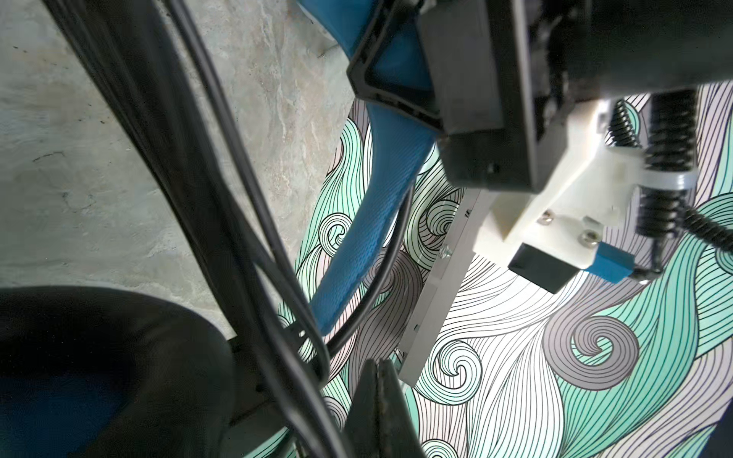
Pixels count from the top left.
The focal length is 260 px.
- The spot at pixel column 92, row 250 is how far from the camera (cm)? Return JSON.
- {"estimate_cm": 27.4}
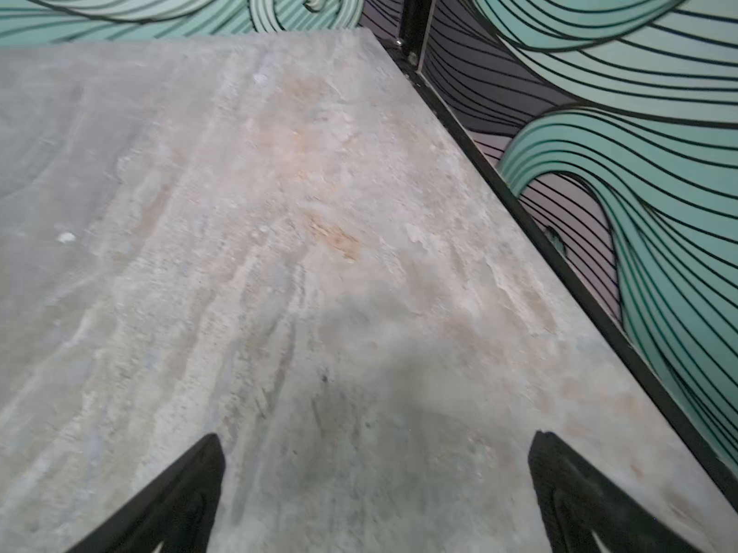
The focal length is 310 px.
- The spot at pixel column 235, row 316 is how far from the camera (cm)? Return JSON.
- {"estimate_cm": 19.1}
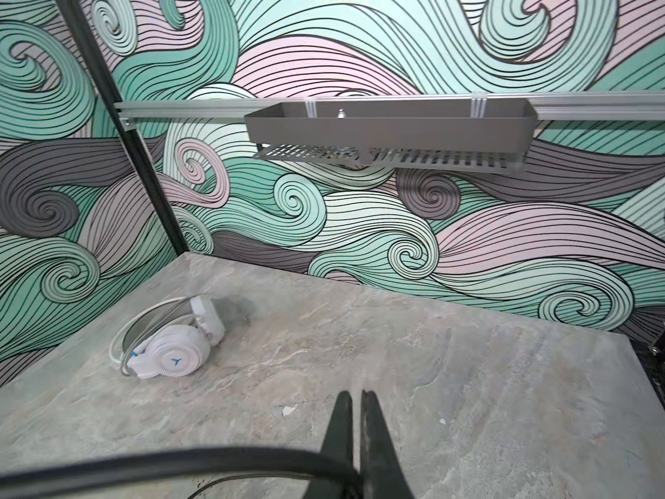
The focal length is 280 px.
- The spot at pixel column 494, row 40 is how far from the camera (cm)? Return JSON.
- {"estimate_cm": 37.7}
